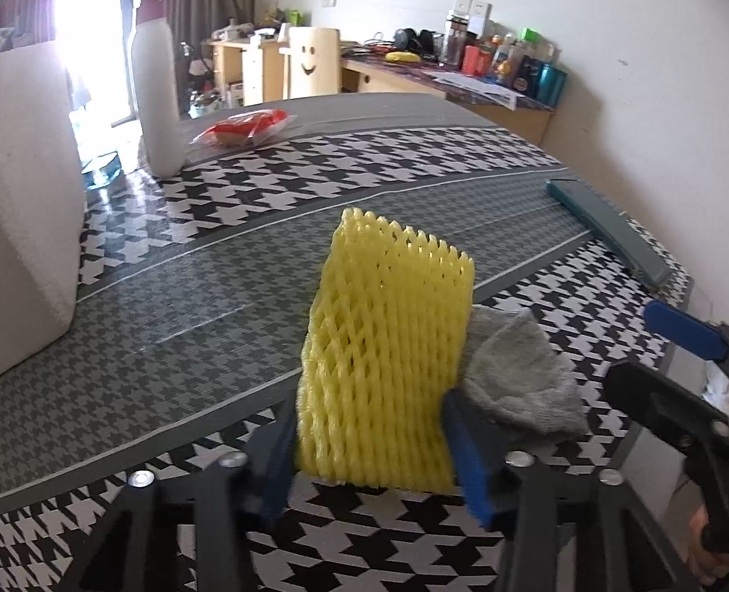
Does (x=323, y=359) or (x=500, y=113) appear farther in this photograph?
(x=500, y=113)

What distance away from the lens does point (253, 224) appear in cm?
20.0

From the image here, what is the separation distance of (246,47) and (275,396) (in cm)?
198.2

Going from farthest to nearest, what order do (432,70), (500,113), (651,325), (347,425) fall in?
(432,70) > (500,113) > (651,325) > (347,425)

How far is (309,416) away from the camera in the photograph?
97 mm

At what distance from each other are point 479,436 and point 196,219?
0.211 metres

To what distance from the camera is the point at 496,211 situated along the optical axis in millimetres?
247

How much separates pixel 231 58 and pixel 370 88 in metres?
1.792

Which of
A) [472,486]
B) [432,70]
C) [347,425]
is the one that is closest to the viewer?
[472,486]

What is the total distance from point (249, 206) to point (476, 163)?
234 mm

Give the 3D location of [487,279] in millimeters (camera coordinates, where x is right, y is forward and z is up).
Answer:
(74, 188, 10)

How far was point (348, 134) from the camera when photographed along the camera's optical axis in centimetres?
31.7

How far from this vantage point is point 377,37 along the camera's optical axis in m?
1.325

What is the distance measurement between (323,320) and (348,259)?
2.4 cm

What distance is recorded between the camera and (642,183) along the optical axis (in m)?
0.692

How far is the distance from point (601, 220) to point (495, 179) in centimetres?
11.5

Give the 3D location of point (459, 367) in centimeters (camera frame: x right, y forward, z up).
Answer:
(3.9, 12.9, -2.9)

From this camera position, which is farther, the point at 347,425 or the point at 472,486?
the point at 347,425

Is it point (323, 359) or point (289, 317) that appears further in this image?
point (289, 317)

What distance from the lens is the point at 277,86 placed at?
55.74 inches

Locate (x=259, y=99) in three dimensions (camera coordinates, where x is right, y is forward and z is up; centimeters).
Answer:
(-56.9, 146.9, 106.7)

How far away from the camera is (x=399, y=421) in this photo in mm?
101

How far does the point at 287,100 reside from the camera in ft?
1.308
